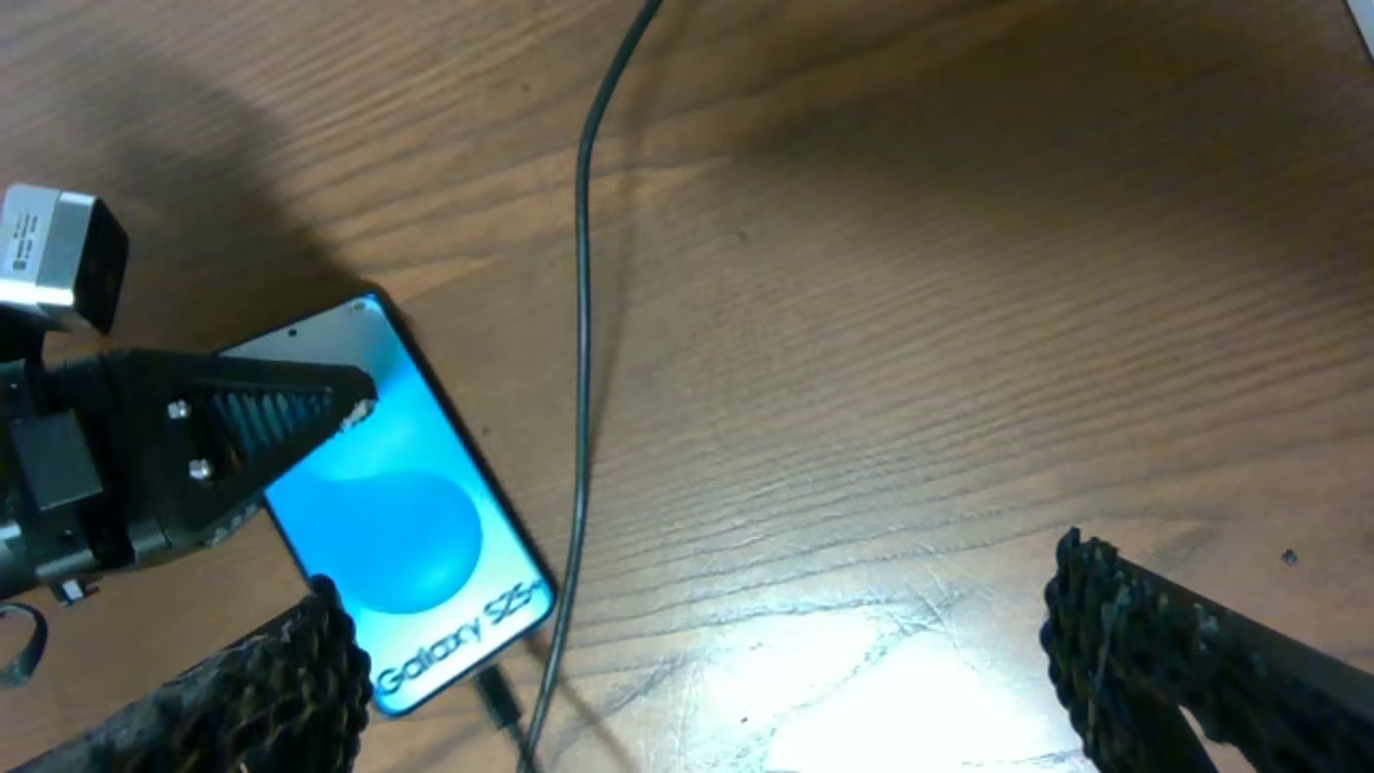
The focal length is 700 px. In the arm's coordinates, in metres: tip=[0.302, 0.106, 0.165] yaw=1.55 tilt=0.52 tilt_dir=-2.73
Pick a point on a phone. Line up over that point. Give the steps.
Phone: pixel (389, 507)
Where the gripper would land: (790, 495)
Offset right in the picture ≈ -0.162 m
Offset up in the picture ≈ -0.009 m
Picture right, in the arm's axes = (cos(yaw), sin(yaw)) = (cos(1.55), sin(1.55)) = (0.021, 1.000)
Picture up, in the arm's axes = (-sin(yaw), cos(yaw)) = (-1.000, 0.021)
Move = offset right × picture right + offset up × picture up = -0.162 × (0.021, 1.000) + (-0.009) × (-1.000, 0.021) = (0.006, -0.162) m
New position = tip + move = (0.302, 0.106) + (0.006, -0.162) = (0.308, -0.056) m
Length of the move = √(0.006² + (-0.162)²) = 0.162 m
Already lined up (within 0.02 m)? 0.162 ≥ 0.02, so no
